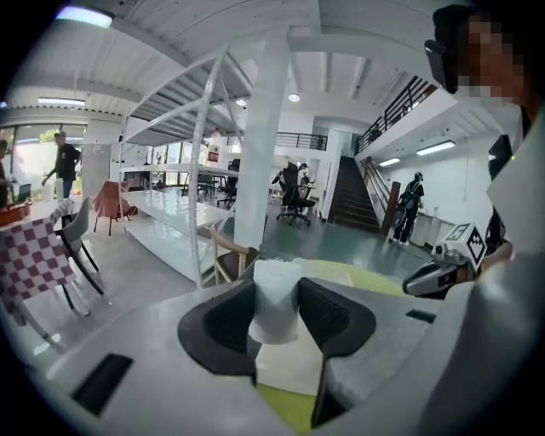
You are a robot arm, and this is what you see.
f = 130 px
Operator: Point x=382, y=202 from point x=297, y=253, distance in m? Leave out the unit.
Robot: 3.20
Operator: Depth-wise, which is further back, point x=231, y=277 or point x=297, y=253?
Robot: point x=297, y=253
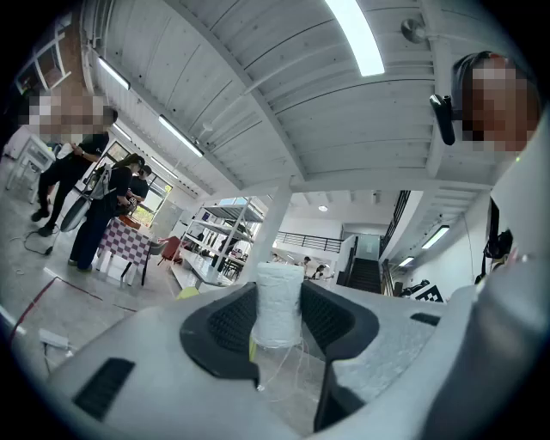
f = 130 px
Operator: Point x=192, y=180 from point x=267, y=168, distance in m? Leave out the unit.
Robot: 3.21
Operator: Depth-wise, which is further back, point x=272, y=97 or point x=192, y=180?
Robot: point x=192, y=180
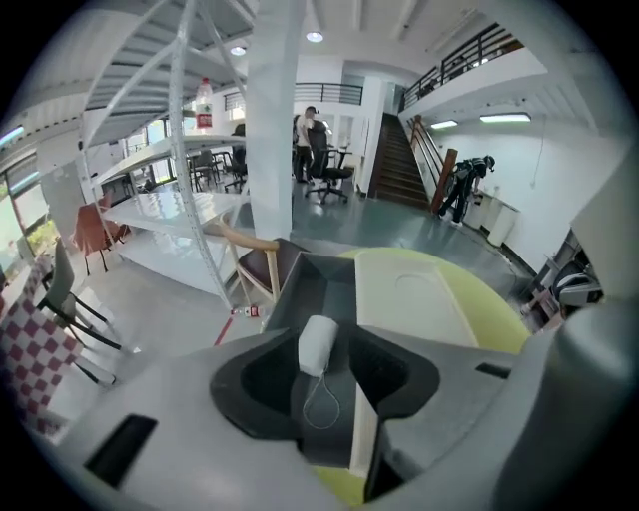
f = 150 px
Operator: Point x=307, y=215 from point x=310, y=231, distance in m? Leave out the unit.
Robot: 0.38
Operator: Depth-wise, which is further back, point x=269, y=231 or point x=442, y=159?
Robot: point x=442, y=159
